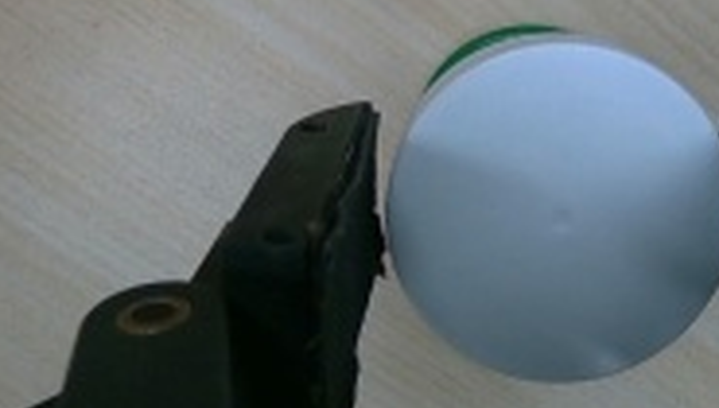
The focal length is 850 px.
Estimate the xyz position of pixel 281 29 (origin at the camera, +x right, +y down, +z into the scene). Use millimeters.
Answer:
(-13, -30, 148)

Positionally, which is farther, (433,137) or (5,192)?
(5,192)

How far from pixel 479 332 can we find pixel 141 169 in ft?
0.281

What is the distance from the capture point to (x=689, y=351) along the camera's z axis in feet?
0.501

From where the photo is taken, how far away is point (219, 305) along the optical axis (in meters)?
0.073

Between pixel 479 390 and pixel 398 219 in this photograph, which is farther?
pixel 479 390

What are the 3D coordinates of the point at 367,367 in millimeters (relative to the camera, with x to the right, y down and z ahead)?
(2, 30, 161)

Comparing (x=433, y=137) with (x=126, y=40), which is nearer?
(x=433, y=137)

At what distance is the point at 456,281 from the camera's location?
9.0 centimetres

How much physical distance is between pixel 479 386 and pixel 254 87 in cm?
6.8

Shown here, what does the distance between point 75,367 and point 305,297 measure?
0.060ft

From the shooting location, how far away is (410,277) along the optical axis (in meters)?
0.091

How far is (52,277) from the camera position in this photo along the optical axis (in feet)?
0.537

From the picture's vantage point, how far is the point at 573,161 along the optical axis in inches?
3.38

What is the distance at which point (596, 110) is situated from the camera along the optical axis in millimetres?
85

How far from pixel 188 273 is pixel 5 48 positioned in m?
0.051

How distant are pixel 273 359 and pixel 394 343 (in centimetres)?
8.4

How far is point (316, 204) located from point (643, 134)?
0.034 meters

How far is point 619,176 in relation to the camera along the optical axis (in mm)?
86

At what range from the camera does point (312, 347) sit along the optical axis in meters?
0.076

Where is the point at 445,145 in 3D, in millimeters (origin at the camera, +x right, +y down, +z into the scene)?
(9, -6, 87)
